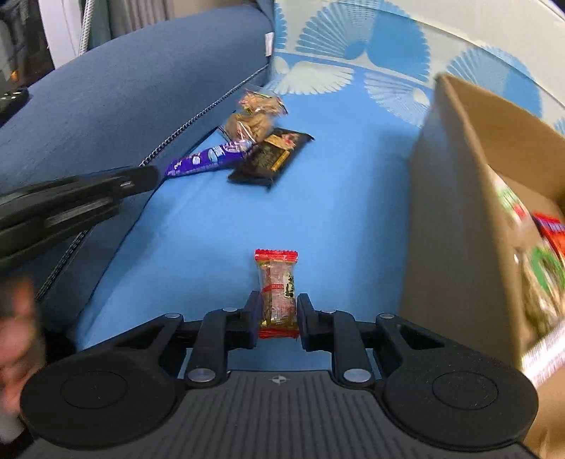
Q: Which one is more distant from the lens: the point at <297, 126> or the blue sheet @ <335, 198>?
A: The point at <297, 126>
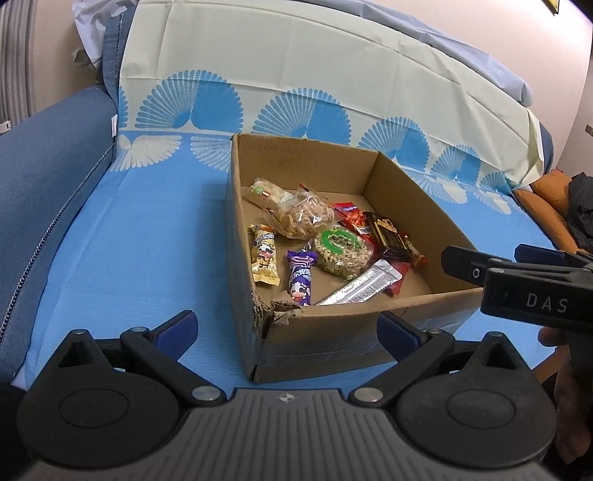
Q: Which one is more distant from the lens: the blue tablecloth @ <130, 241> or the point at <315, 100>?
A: The point at <315, 100>
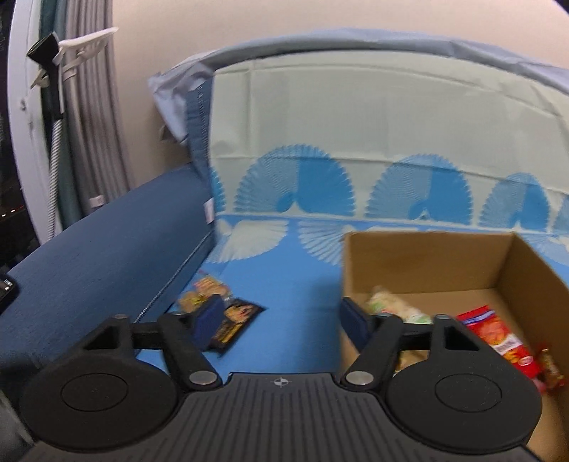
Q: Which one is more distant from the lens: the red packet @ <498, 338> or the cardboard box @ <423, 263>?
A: The cardboard box
